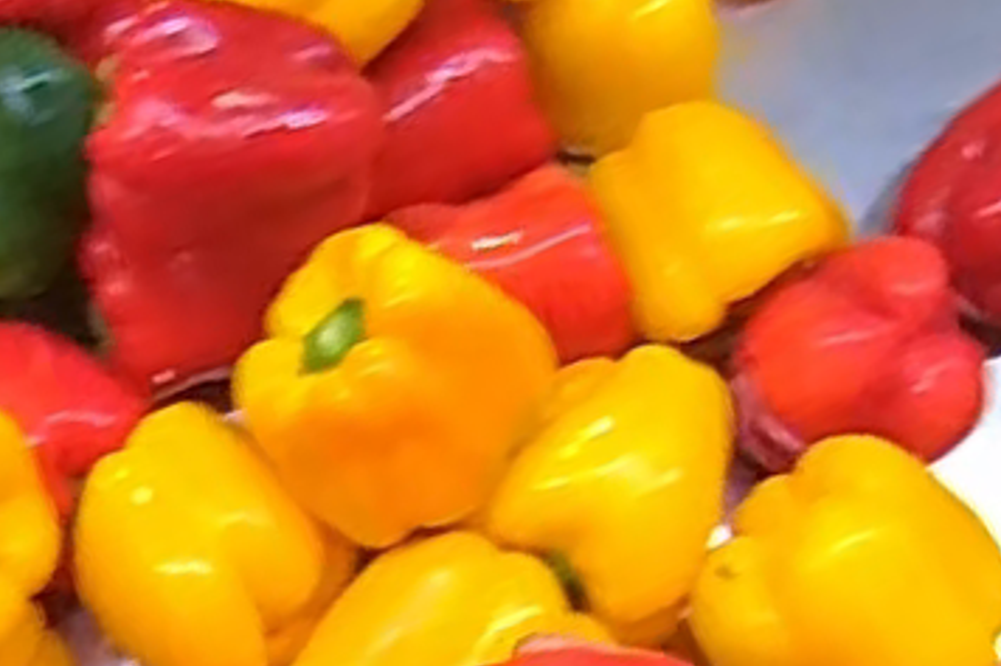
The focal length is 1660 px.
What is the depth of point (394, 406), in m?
0.487
